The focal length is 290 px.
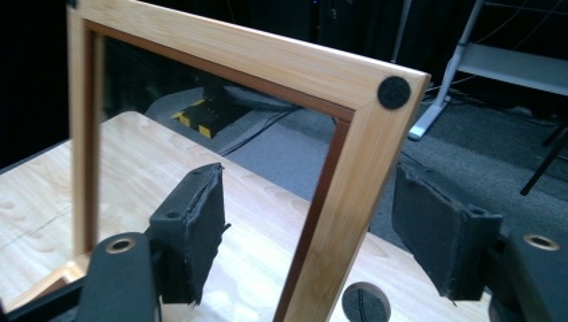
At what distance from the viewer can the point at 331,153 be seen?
0.114 m

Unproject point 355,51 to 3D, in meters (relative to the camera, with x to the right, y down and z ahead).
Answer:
(0.476, -0.721, 1.919)

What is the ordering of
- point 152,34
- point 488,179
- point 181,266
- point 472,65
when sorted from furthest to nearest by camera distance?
point 472,65 → point 488,179 → point 152,34 → point 181,266

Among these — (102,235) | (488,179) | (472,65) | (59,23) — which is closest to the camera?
(102,235)

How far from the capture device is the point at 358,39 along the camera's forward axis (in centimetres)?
186.4

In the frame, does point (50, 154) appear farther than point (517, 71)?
No

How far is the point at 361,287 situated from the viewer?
324 mm

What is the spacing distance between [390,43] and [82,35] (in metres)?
1.980

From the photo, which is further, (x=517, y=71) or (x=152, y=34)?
(x=517, y=71)

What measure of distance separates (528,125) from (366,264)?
5.854 ft

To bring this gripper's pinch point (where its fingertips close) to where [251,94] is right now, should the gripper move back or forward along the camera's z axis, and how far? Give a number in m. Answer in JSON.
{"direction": "forward", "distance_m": 0.020}

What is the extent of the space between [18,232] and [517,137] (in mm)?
1942

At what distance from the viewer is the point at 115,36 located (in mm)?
176

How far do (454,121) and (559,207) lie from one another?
0.619 meters

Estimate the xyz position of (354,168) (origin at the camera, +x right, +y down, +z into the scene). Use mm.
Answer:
(27, 3, 110)

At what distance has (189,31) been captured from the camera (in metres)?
0.140

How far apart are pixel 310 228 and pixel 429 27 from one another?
1910mm

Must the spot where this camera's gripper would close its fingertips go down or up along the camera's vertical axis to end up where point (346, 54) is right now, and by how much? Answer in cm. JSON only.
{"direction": "up", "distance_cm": 4.5}

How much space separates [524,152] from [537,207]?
0.362 meters

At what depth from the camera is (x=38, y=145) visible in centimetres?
115.0

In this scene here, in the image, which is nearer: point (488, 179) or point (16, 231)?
point (16, 231)

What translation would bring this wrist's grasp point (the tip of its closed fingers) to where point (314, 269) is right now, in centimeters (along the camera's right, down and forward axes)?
(0.4, 4.0, 1.4)

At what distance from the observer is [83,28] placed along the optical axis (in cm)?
19.0

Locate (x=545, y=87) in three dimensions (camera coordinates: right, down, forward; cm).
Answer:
(118.2, -32.9, 130.3)

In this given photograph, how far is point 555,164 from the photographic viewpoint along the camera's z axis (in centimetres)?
135.2

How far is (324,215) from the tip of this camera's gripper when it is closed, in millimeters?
19

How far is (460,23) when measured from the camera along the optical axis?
157.1 cm
